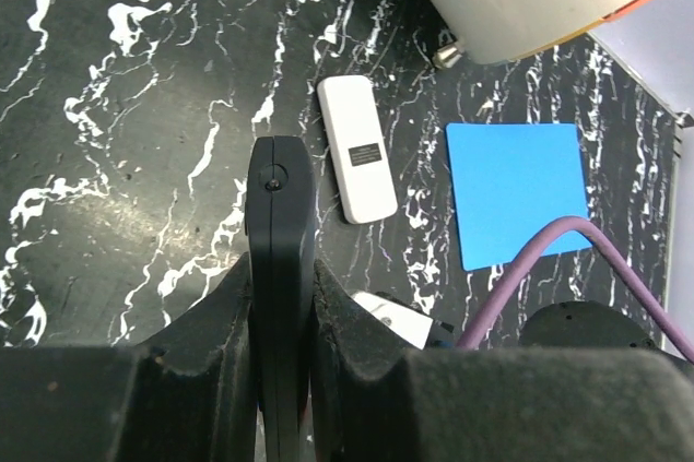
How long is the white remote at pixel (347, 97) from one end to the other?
About 5.2 inches
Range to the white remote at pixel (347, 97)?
About 16.7 inches
